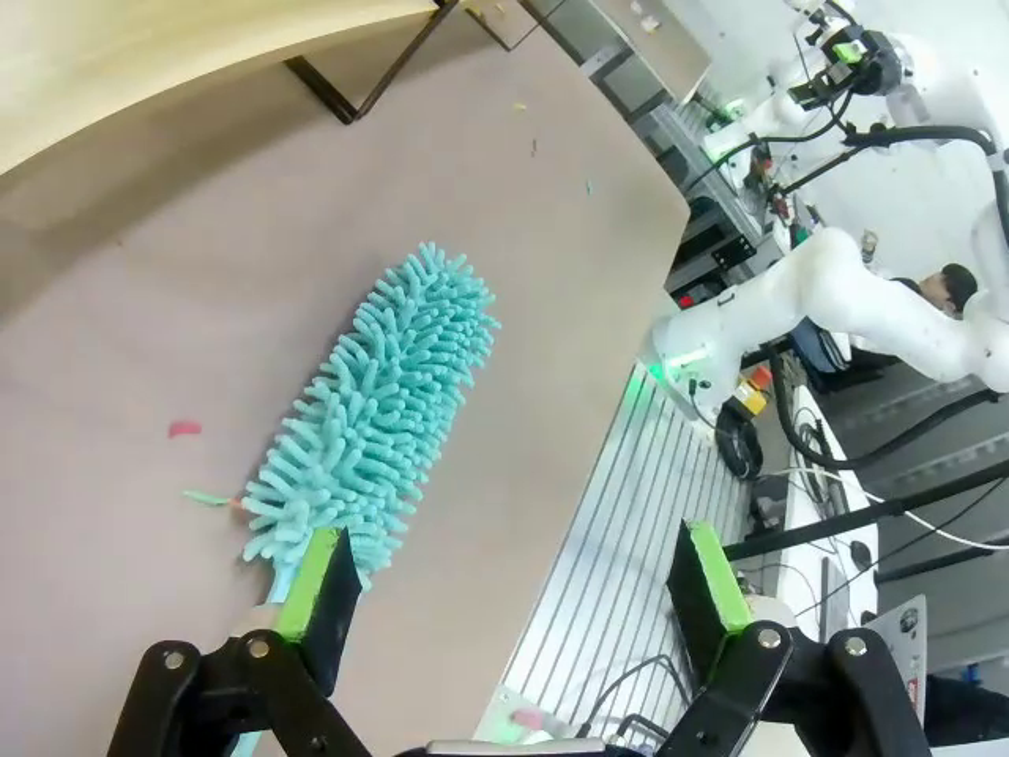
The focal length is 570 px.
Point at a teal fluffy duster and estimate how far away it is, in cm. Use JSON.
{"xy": [349, 464], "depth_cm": 37.3}
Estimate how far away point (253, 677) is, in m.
0.086
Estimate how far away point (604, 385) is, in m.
0.639
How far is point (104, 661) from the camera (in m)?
0.242
